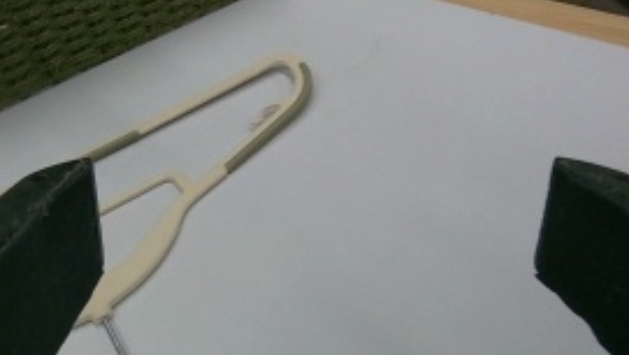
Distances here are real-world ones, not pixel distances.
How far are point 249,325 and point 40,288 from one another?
0.544 ft

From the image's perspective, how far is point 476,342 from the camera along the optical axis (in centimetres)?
21.8

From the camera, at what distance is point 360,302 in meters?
0.235

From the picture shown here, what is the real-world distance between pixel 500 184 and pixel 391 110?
3.58 inches

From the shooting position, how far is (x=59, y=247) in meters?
0.077

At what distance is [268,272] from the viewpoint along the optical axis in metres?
0.250

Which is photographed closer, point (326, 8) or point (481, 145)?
point (481, 145)

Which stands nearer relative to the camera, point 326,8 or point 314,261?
point 314,261

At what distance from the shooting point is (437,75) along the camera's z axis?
1.218 feet

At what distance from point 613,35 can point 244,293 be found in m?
0.380

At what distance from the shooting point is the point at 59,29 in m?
0.382

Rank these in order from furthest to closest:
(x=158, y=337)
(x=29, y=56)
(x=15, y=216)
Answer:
(x=29, y=56), (x=158, y=337), (x=15, y=216)

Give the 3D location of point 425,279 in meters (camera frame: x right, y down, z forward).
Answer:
(0.051, 0.047, 0.242)

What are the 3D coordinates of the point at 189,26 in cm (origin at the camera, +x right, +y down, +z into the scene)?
(-11.9, -14.3, 46.4)

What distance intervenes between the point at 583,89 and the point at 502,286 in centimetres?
17.8

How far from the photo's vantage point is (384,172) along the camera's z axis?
0.976 ft

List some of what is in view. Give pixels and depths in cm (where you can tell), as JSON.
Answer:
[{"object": "basket wall", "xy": [12, 19], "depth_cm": 35.3}, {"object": "hanger", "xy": [186, 189]}]

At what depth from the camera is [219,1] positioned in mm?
482
